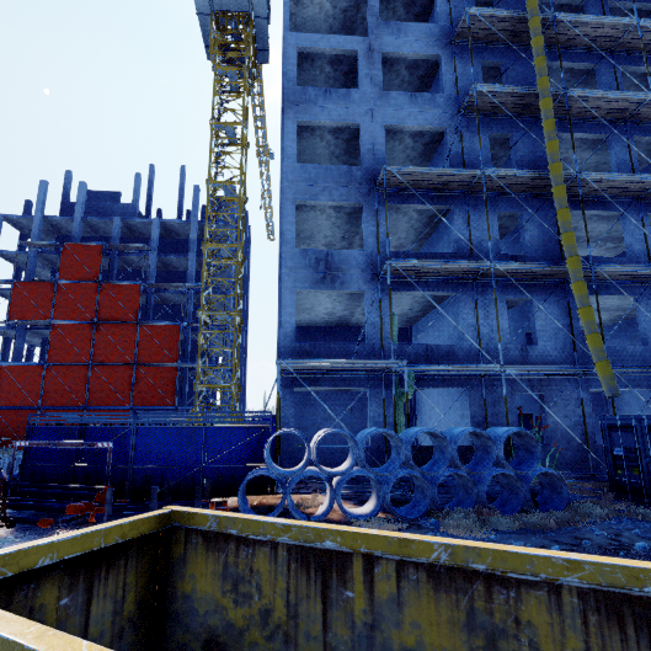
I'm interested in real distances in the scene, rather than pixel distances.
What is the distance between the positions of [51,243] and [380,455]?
129 feet

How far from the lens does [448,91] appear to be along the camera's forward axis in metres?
19.2

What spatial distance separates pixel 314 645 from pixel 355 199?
16703 millimetres

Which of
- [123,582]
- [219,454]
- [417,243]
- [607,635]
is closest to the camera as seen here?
[607,635]

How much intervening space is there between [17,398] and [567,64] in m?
46.3

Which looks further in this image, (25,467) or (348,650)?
(25,467)

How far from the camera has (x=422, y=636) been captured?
2.27m

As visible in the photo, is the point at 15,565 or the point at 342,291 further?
the point at 342,291

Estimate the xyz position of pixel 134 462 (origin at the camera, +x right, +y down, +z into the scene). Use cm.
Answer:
(-549, 394, 1101)

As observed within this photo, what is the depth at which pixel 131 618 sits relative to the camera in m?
2.90

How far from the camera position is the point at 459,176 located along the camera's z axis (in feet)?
54.8

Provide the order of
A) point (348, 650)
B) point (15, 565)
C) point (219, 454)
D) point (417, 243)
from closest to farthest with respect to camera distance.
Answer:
1. point (15, 565)
2. point (348, 650)
3. point (219, 454)
4. point (417, 243)

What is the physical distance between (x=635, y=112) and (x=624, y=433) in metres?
15.7

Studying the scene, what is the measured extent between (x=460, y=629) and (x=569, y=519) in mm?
9493

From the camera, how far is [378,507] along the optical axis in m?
9.82

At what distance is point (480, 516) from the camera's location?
9406mm

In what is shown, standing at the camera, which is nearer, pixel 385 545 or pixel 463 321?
pixel 385 545

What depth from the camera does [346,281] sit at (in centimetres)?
1643

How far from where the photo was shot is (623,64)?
20.5 metres

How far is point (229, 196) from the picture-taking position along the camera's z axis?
103 feet

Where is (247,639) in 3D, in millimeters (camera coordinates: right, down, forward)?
(-559, 2257, 2715)

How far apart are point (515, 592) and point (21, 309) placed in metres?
45.4

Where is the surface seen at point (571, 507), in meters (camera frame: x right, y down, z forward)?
(6.56, 4.89, 10.48)
